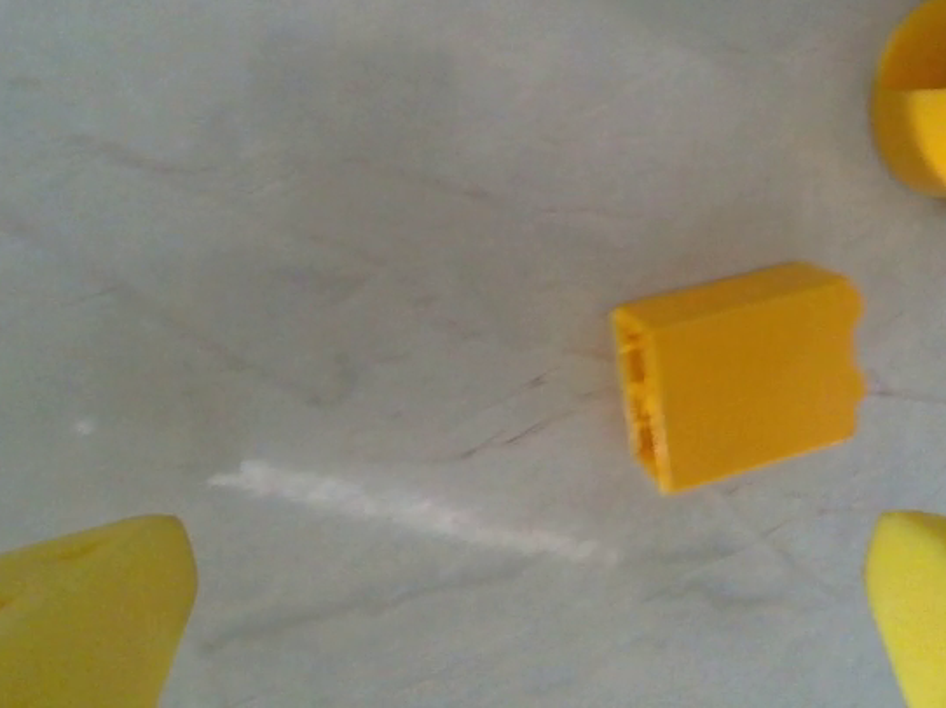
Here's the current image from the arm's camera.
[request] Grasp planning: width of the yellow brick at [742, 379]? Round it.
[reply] 0.04 m
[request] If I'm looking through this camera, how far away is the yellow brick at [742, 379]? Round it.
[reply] 0.12 m
